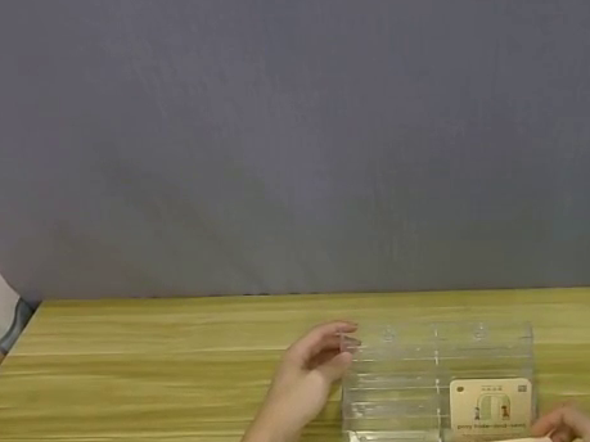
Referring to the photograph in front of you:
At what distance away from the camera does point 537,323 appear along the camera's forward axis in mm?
669

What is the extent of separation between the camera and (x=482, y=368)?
57.2cm

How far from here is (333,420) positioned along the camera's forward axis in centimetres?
60.7

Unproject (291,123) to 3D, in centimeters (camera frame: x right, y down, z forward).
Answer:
(-0.2, -10.3, 57.3)

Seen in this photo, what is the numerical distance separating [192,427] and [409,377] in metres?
0.25

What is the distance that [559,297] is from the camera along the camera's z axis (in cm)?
69.8

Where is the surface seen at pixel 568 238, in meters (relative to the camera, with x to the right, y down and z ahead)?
(0.323, 0.023, 0.648)

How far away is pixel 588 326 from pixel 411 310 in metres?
0.22

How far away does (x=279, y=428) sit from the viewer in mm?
511

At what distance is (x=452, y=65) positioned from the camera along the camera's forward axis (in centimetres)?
51.1

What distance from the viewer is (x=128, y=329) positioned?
781mm

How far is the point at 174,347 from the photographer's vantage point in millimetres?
740

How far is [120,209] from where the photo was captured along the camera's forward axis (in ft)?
2.26

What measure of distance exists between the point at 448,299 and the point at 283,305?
0.22 meters

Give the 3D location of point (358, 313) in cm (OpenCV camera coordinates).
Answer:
(8.1, 13.1, 73.2)

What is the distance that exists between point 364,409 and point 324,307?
19.1 cm

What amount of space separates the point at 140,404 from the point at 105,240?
0.22 metres
